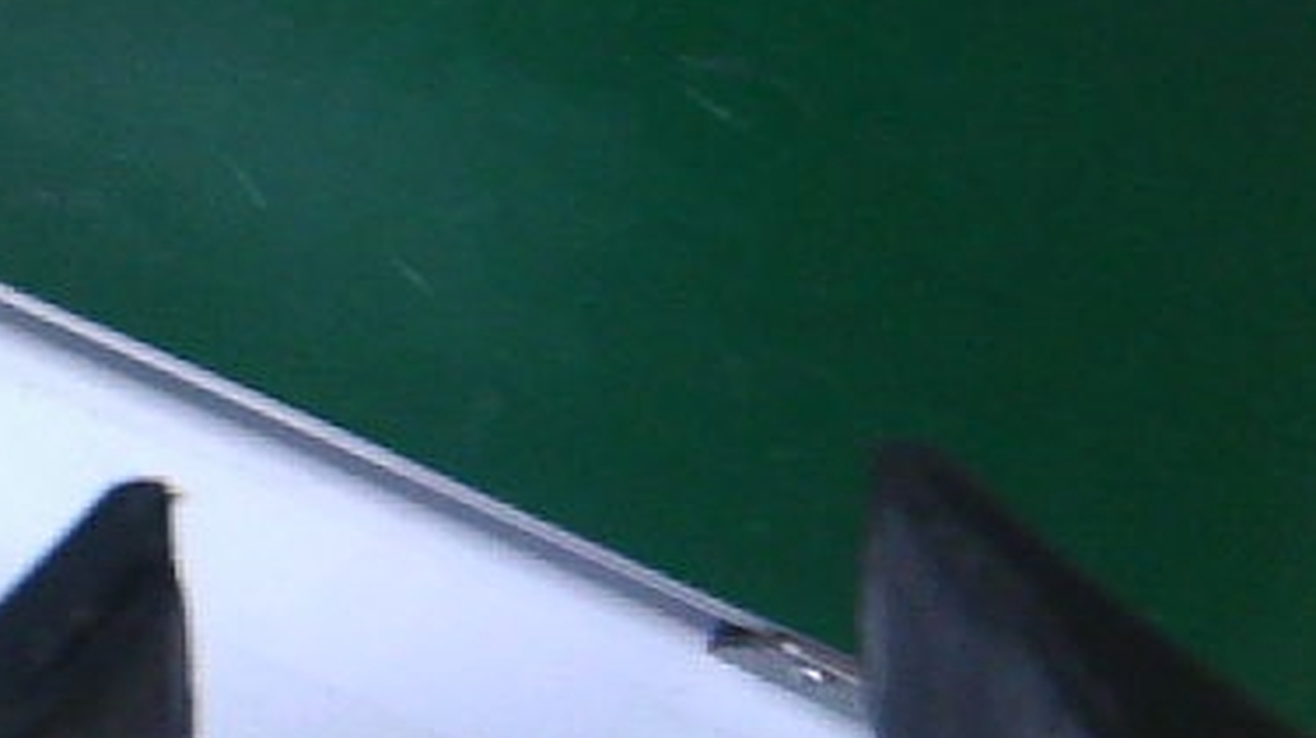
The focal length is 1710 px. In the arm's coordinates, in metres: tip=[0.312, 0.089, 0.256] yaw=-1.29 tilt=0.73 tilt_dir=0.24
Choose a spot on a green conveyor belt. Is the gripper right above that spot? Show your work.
Green conveyor belt: at (624, 124)
Going straight down, the gripper lands at: (501, 735)
Offset right in the image ≈ 0.023 m
Offset up in the image ≈ 0.099 m
Image right, in the arm's axes = (cos(yaw), sin(yaw)) = (cos(-1.29), sin(-1.29)) = (0.277, -0.961)
Image up, in the arm's axes = (-sin(yaw), cos(yaw)) = (0.961, 0.277)
Move = offset right × image right + offset up × image up = 0.023 × (0.277, -0.961) + 0.099 × (0.961, 0.277) = (0.102, 0.005) m
Target = tip + move = (0.312, 0.089) + (0.102, 0.005) = (0.414, 0.094) m
Length of the move = √(0.102² + 0.005²) = 0.102 m
Lined up (within 0.02 m)? 0.102 ≥ 0.02, so no
